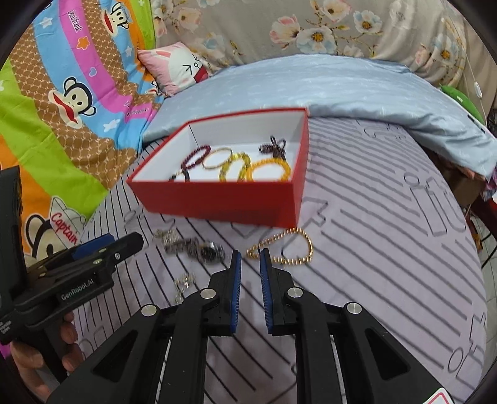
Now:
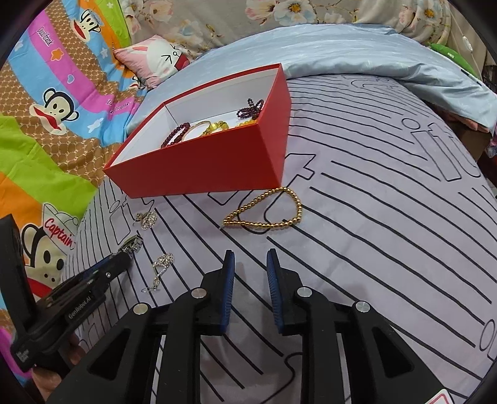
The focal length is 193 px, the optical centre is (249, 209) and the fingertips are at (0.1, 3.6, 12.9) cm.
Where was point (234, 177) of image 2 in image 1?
[257, 215]
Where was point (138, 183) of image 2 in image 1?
[160, 201]
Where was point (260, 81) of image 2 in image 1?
[283, 120]
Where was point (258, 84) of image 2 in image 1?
[281, 122]
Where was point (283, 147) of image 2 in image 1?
[300, 191]
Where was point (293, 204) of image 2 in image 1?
[306, 245]
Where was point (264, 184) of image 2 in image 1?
[283, 224]
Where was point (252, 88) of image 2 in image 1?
[275, 125]
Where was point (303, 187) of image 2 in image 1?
[315, 231]
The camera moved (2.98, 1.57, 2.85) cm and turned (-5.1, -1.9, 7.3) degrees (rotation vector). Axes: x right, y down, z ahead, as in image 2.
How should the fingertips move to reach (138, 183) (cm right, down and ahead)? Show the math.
In image 1: (160, 201)
Lens distortion: too large to triangulate
Depth by eye ~ 21.0 cm
Right of the camera ~ -13.9 cm
Down from the camera ~ -3.2 cm
From the fingertips = (right, down, depth) - fingertips = (-13.9, -3.2, 21.0) - (0.1, 3.6, 12.9) = (-14.0, -6.8, 8.1) cm
Between the fingers? no
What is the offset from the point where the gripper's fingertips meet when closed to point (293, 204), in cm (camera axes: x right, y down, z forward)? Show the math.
In image 1: (306, 245)
Lens distortion: too large to triangulate
Depth by eye ~ 15.4 cm
Right of the camera = (x - centre x) * depth / focal length = (293 - 249) * 15.4 / 193 = 3.5 cm
Down from the camera = (y - centre y) * depth / focal length = (204 - 209) * 15.4 / 193 = -0.4 cm
From the fingertips = (right, down, depth) - fingertips = (3.5, -0.4, 15.4) - (0.1, 3.6, 12.9) = (3.4, -4.0, 2.5) cm
Between the fingers? no
